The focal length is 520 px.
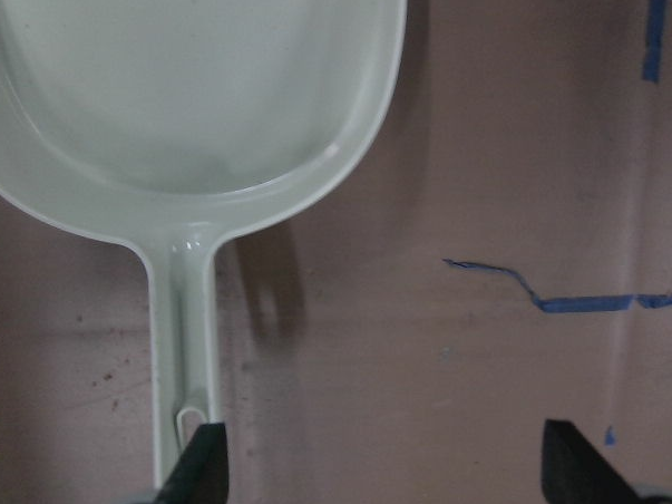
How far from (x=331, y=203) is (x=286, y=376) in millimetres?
114

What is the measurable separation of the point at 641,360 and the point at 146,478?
0.34 metres

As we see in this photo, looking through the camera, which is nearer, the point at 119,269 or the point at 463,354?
the point at 119,269

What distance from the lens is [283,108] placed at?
292mm

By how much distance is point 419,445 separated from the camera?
346mm

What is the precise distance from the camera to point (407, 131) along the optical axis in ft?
0.98

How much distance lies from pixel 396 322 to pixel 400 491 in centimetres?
12.2

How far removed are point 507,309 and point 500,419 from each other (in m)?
0.08

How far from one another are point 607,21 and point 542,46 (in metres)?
0.04

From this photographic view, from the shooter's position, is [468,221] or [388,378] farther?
[388,378]

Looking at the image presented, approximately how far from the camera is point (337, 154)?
296 millimetres

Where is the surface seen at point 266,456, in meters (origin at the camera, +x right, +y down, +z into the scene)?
(-0.046, 0.135, 0.344)

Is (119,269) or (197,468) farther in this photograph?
(119,269)

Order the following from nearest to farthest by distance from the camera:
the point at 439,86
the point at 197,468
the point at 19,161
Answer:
the point at 197,468, the point at 19,161, the point at 439,86

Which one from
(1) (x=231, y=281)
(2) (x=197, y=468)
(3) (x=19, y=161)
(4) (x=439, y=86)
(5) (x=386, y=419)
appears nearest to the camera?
(2) (x=197, y=468)

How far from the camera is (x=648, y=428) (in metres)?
0.35

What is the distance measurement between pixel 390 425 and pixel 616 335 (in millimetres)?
158

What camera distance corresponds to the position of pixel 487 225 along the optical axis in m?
0.31

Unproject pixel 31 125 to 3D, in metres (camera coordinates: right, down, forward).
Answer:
(-0.167, -0.069, 0.285)

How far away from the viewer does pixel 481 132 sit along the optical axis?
300 mm

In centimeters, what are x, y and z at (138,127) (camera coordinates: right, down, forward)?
(-11.1, -7.0, 29.3)

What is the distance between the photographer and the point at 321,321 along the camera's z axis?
0.32 m

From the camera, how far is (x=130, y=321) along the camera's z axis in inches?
12.58
